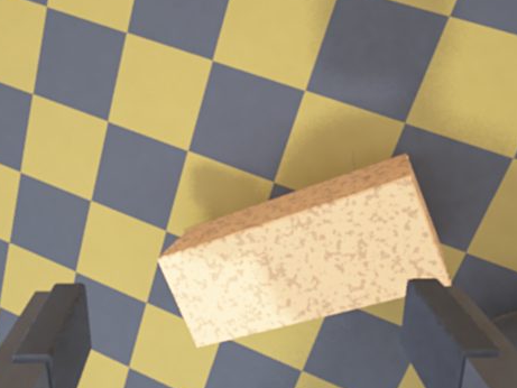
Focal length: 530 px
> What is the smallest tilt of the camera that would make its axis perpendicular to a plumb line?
70 deg
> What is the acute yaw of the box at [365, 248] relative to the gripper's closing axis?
23 deg
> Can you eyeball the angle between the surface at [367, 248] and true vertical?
90 deg
